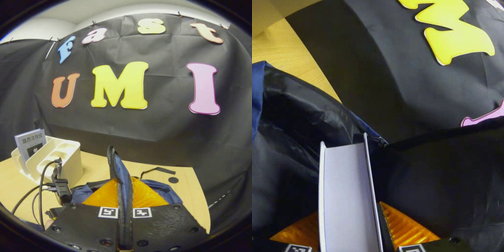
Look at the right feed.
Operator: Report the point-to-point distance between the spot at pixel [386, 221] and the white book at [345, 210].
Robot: Straight line: 33 mm.
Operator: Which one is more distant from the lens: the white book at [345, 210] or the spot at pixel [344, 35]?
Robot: The spot at pixel [344, 35] sits farther back.
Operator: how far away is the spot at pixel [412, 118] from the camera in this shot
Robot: I'd say 513 mm.
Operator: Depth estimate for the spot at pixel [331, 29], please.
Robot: Somewhere near 331 mm.
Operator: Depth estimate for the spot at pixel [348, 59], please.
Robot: About 393 mm from the camera.
